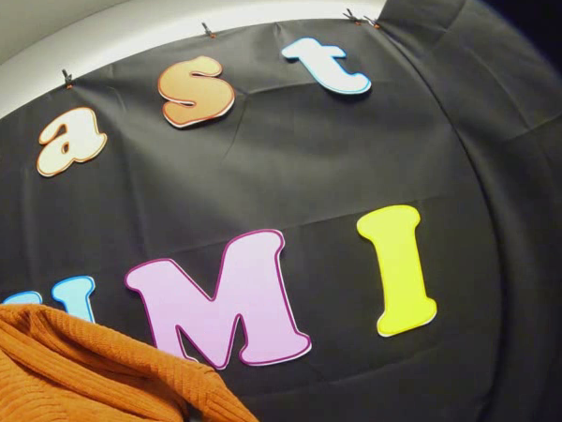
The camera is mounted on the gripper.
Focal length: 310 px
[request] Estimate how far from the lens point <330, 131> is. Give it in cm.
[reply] It's about 70.5 centimeters away.
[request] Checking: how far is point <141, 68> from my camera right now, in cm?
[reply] About 76.0 centimeters from the camera.
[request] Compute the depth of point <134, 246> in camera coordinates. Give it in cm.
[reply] Roughly 57.9 centimeters from the viewpoint.
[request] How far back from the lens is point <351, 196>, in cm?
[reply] Roughly 64.1 centimeters from the viewpoint.
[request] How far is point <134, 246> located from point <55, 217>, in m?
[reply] Just about 0.248 meters.
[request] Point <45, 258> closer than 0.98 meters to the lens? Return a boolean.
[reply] True
